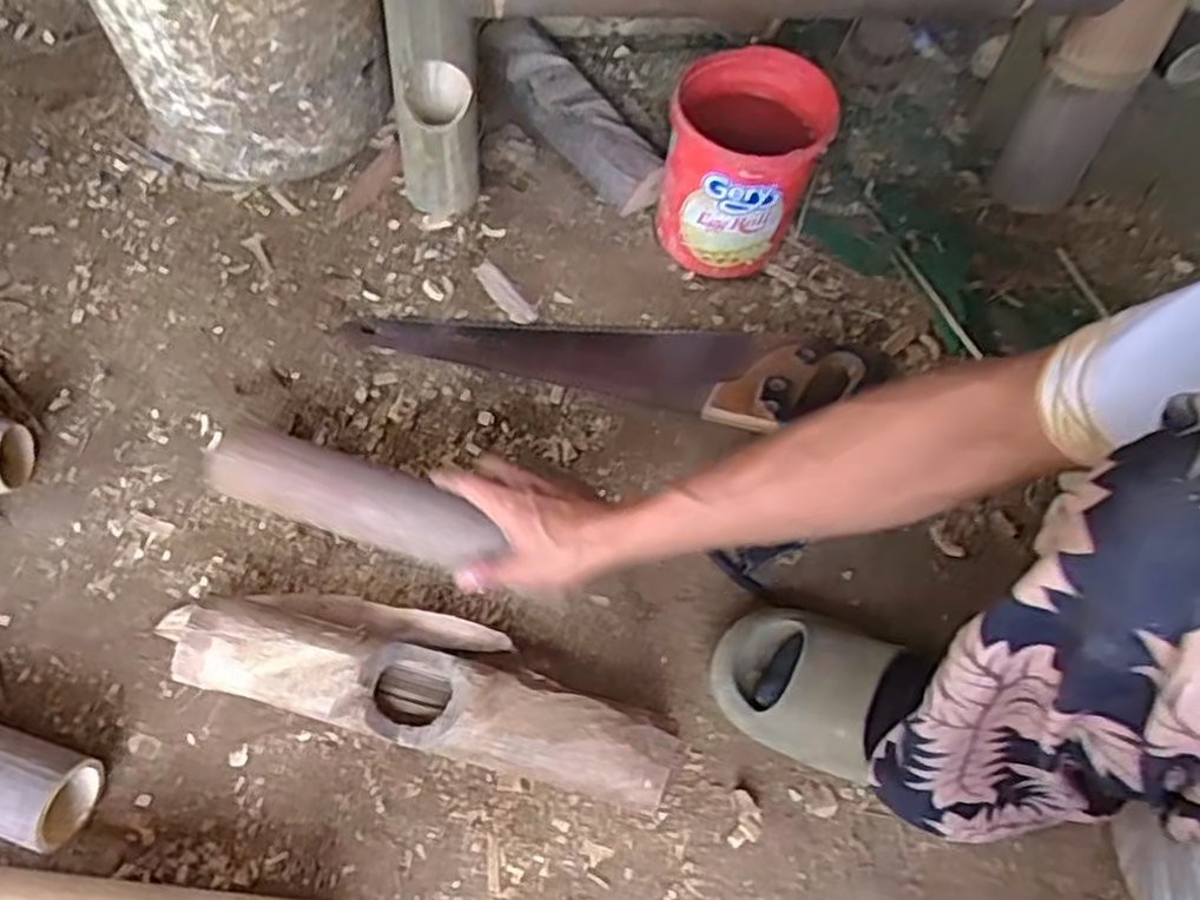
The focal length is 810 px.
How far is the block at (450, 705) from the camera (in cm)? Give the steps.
Endpoints: (163, 618), (679, 756)
Real size ~ 40.9 cm
Size in the image = sqrt((679 - 163)**2 + (756 - 618)**2) = 534 px
Distance = focal length * real size / size in the image = 810 * 40.9 / 534 = 62.0 cm
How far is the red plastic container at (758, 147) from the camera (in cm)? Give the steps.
Endpoints: (747, 46), (747, 276)
Real size ~ 22.3 cm
Size in the image = 276 - 46 = 230 px
Distance = focal length * real size / size in the image = 810 * 22.3 / 230 = 78.5 cm
